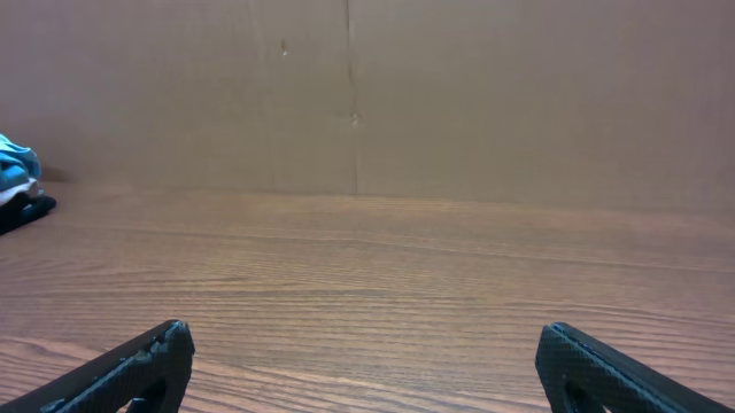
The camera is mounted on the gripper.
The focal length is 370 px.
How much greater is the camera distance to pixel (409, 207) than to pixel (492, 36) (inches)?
3.9 inches

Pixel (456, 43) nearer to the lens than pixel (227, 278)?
no

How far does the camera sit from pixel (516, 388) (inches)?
11.7 inches

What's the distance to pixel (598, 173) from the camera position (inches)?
22.3 inches

